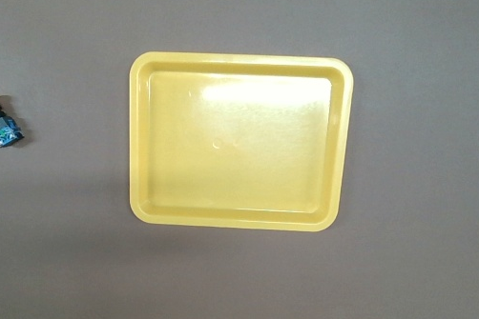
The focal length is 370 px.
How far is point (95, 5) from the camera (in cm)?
55.6
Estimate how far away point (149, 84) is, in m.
0.576
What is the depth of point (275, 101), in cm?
57.3
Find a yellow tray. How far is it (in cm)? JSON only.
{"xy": [239, 134], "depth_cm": 58.7}
